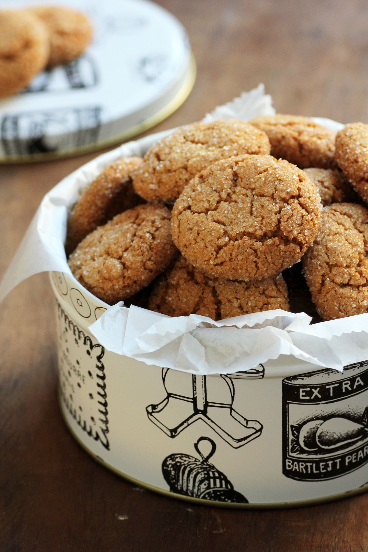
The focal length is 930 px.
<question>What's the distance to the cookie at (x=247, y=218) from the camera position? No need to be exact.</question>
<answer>Maybe 36 centimeters.</answer>
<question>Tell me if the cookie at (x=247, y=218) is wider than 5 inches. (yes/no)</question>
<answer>No.</answer>
